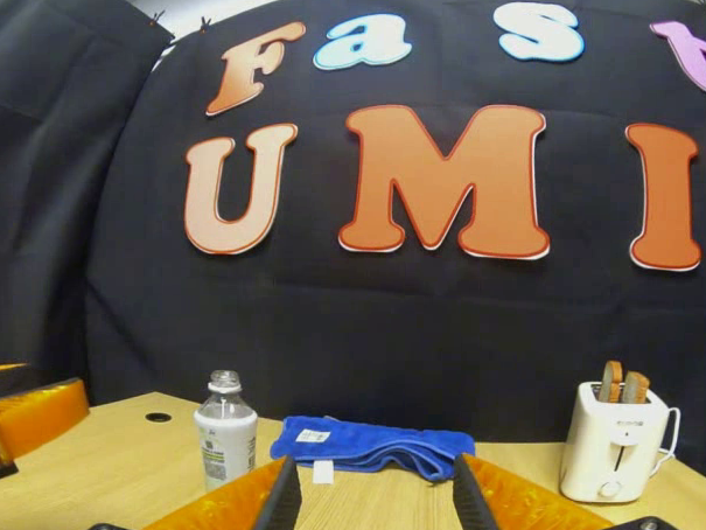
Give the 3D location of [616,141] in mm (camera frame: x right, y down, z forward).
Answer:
(464, -275, 542)

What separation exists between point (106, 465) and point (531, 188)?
87.4 centimetres

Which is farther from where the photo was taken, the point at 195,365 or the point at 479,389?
the point at 195,365

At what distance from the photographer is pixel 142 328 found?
2.796 ft

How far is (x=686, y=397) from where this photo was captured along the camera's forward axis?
18.89 inches

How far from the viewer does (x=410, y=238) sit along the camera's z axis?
66.5 cm

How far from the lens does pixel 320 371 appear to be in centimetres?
71.9

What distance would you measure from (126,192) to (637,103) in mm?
1200

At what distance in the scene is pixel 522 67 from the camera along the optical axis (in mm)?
617

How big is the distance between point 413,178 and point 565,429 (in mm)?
591

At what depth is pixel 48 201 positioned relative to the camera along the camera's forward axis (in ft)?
2.659

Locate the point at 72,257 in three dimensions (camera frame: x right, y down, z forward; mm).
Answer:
(-732, -58, 811)

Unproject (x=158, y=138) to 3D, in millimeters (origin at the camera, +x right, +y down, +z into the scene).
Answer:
(-537, -423, 926)

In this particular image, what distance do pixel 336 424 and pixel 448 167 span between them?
58.9cm

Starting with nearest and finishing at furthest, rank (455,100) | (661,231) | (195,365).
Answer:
1. (661,231)
2. (455,100)
3. (195,365)

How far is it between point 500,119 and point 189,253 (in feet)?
2.330

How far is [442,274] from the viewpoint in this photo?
0.645 metres

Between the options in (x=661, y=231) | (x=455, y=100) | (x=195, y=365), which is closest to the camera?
(x=661, y=231)

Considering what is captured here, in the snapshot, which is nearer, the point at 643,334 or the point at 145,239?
the point at 643,334

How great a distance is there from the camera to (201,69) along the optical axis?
3.144 ft

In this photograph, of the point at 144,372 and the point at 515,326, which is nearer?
the point at 515,326

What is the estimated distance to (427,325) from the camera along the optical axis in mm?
654

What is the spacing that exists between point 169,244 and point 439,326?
0.643 m
